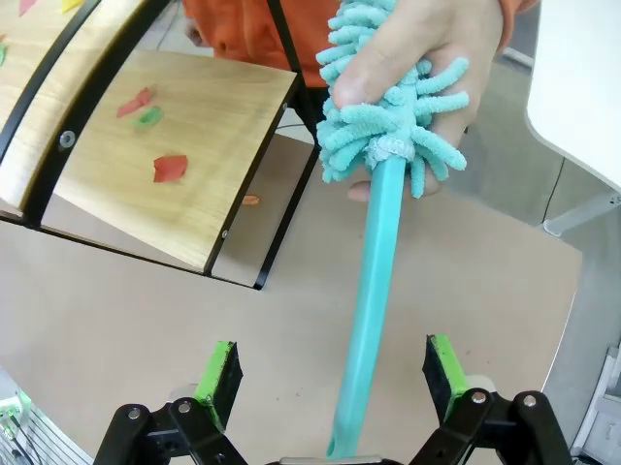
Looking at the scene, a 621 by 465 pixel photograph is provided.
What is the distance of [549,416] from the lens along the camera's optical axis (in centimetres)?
7.4

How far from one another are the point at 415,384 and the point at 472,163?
1169 millimetres

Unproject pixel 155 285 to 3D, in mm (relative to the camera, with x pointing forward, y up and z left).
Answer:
(456, -62, 214)

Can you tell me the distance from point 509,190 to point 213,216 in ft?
4.38

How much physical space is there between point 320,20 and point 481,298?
0.47m

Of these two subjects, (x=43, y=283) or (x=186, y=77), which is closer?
(x=186, y=77)

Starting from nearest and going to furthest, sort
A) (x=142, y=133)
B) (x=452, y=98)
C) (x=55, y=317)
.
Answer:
(x=452, y=98), (x=142, y=133), (x=55, y=317)

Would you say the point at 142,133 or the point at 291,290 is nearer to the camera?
the point at 142,133

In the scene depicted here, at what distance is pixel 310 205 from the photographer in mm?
443

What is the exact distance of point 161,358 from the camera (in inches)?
17.11

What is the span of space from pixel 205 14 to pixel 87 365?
0.62 m

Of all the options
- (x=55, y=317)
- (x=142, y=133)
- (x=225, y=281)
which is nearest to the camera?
(x=142, y=133)

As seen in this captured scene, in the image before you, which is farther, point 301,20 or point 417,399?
point 301,20

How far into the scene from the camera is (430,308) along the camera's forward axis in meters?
0.40

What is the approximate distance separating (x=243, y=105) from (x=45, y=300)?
0.50 meters

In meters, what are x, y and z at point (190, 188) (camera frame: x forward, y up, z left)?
(0.293, 0.046, 0.104)

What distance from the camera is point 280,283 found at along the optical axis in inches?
16.92

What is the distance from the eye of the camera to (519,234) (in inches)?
15.56

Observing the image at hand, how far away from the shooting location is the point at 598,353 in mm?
1067

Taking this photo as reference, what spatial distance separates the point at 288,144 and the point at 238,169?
0.19 meters

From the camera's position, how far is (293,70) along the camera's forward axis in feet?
0.99

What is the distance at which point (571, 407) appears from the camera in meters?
1.05

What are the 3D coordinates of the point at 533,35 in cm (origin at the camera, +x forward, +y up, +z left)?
(134.5, 109.5, -119.2)
